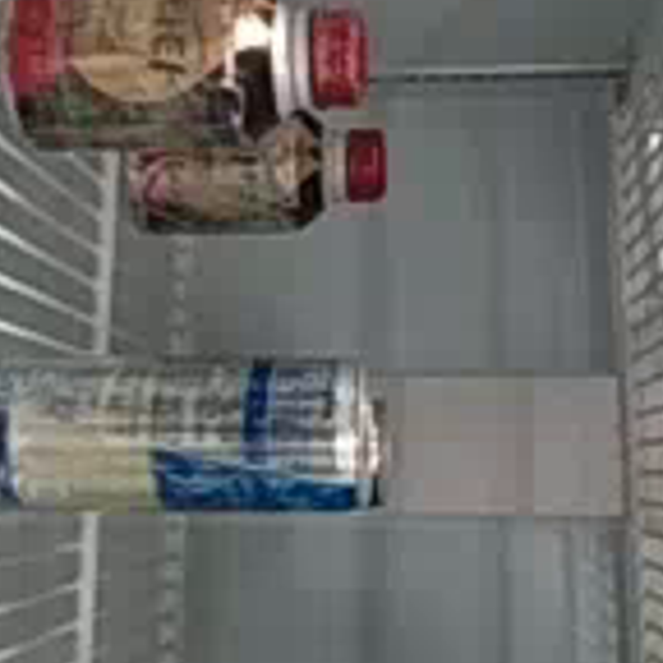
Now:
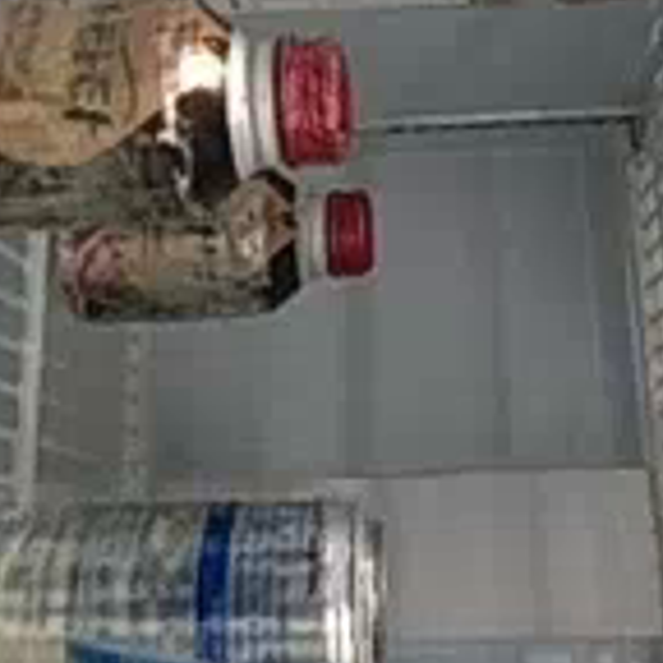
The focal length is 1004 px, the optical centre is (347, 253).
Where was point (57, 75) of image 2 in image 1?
[144, 35]
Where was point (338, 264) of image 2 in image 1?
[355, 191]
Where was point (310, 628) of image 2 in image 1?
[325, 446]
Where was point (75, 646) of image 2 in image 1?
[157, 452]
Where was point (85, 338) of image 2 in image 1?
[144, 247]
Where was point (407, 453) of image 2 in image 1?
[413, 358]
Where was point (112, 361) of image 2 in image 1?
[164, 269]
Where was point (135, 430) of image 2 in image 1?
[181, 332]
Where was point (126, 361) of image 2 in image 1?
[174, 270]
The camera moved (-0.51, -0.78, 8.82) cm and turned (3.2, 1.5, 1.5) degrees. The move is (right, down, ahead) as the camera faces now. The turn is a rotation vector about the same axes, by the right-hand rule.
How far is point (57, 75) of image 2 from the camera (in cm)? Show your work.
In image 1: (144, 35)
Lens distortion: small
Without the rotation = (144, 35) rotated by (-3.2, -1.5, -1.5) degrees = (114, 98)
Parallax in x = 114 - 57 = 57 px
Pixels from centre = 114 - 347 = -233 px
Depth = (focal length * move right - pixels from centre * move ahead) / parallax = (1004 * (-0.51) - (-233) * 8.82) / 57 = (-512.04 - (-2055.06)) / 57 = 1543.02 / 57 = 27.1 cm
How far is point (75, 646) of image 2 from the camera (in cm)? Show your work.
In image 1: (157, 452)
Lens distortion: small
Without the rotation = (157, 452) rotated by (-3.2, -1.5, -1.5) degrees = (133, 518)
Parallax in y = 518 - 646 = -128 px
Pixels from centre = 518 - 253 = 265 px
Depth = (focal length * move down - pixels from centre * move ahead) / parallax = (1004 * (-0.78) - 265 * 8.82) / (-128) = (-783.12 - 2337.3) / (-128) = -3120.42 / (-128) = 24.4 cm
